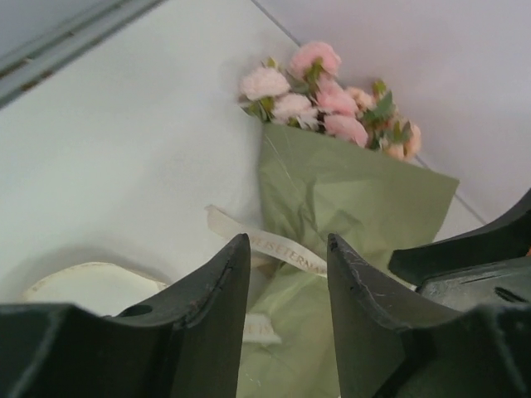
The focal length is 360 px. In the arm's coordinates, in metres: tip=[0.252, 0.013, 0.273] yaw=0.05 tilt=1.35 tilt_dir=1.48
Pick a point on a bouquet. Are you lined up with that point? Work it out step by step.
Bouquet: pixel (344, 186)
Going straight down, the gripper lands at: (148, 313)
Error right in the image: about 0.182 m
Error up in the image: about 0.147 m
Image right, in the arm's axes = (cos(yaw), sin(yaw)) = (cos(0.05), sin(0.05)) = (0.999, 0.050)
Image up, in the arm's axes = (-sin(yaw), cos(yaw)) = (-0.050, 0.999)
Move = error right * image right + error up * image up = 0.182 * (0.999, 0.050) + 0.147 * (-0.050, 0.999) = (0.174, 0.156) m
Goal = tip + move = (0.252, 0.013) + (0.174, 0.156) = (0.426, 0.169) m
Length of the move = sqrt(0.174^2 + 0.156^2) = 0.234 m
Lined up (within 0.02 m)? 0.234 >= 0.02, so no
